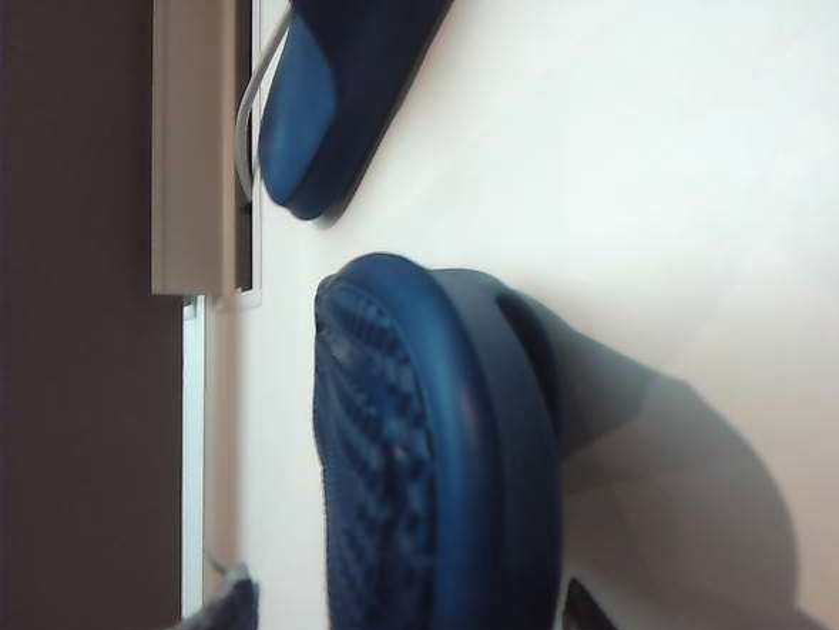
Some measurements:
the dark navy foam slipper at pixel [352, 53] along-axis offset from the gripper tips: 26 centimetres
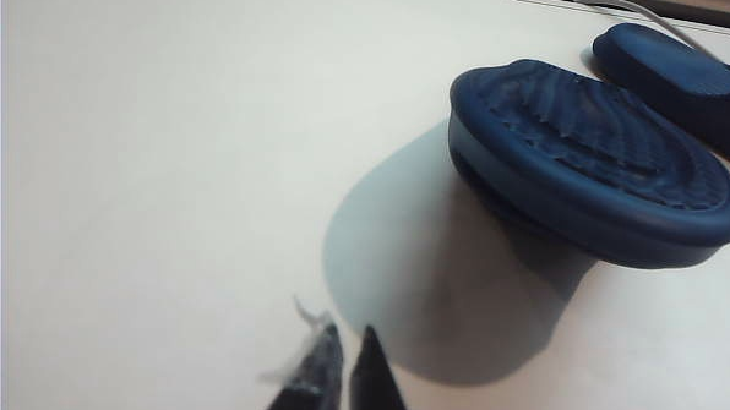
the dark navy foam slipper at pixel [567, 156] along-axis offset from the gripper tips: 9 centimetres
